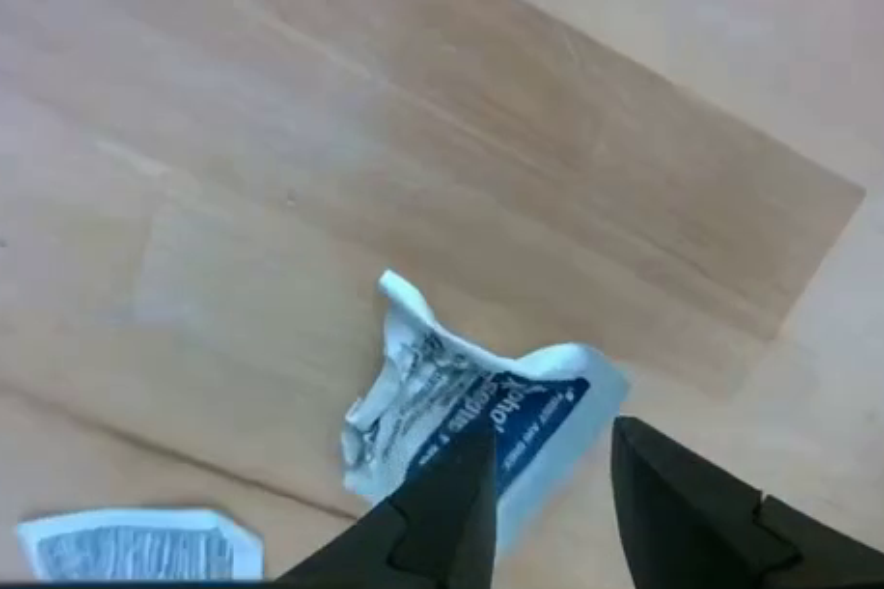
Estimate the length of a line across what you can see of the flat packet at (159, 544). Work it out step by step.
Real size ≈ 4.6 cm
Edges: (20, 544), (263, 544)
Size in pixels = 263 - 20 = 243 px
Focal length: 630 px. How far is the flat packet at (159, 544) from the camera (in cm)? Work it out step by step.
Depth = focal length × real size / size in pixels = 630 × 4.6 / 243 = 11.9 cm
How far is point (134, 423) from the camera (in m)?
0.111
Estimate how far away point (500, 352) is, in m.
0.110
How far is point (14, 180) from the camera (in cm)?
9.4
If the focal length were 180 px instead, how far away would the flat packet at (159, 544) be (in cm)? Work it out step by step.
Depth = focal length × real size / size in pixels = 180 × 4.6 / 243 = 3.4 cm
